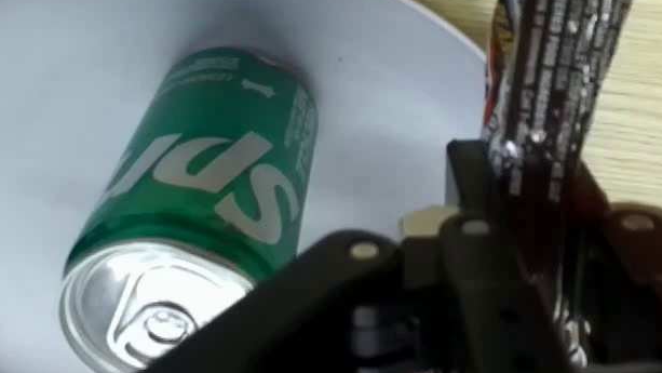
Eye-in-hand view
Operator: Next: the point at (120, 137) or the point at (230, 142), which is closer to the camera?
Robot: point at (230, 142)
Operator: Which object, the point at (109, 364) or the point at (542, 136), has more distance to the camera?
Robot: point at (109, 364)
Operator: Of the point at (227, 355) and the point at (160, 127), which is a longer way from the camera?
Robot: point at (160, 127)
